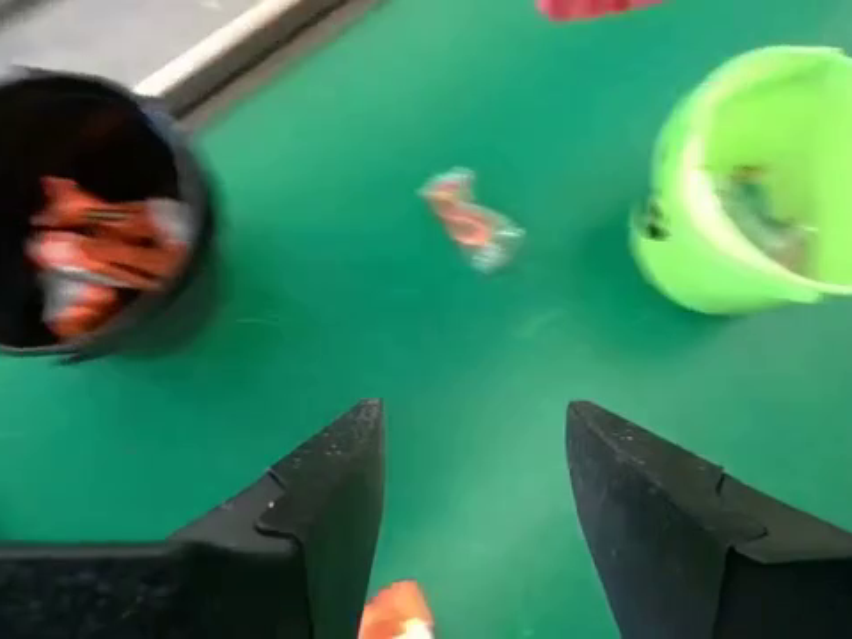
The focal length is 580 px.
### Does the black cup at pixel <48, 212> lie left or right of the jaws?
Left, I think.

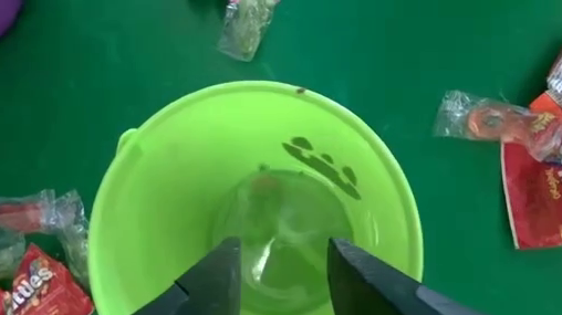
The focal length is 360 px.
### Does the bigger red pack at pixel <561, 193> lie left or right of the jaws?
Right, I think.

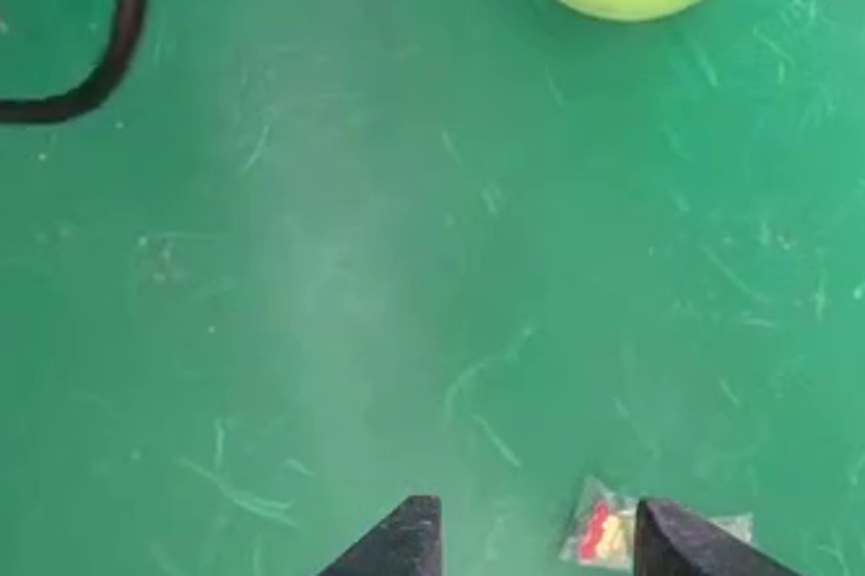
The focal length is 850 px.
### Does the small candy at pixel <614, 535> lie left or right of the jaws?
Right, I think.

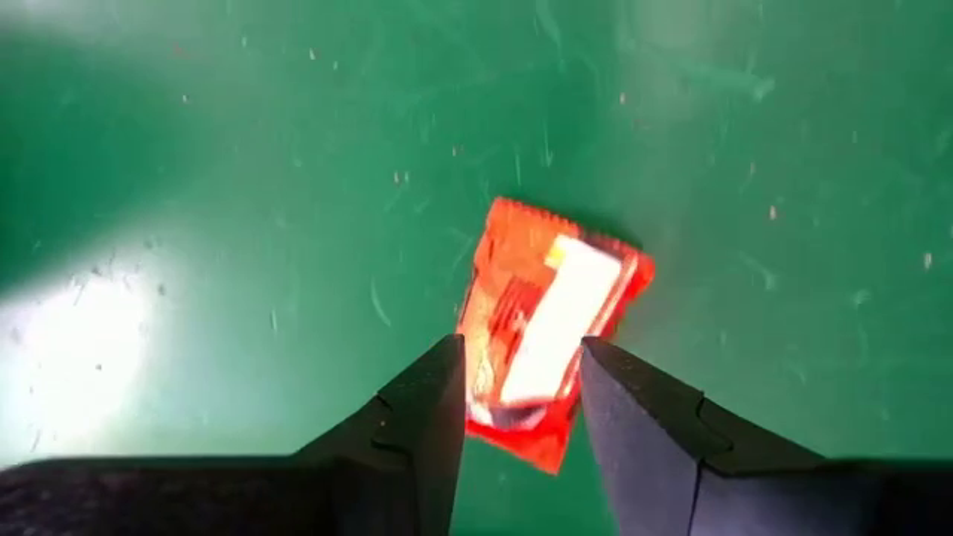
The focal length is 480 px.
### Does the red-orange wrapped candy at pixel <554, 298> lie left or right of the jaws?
Right, I think.

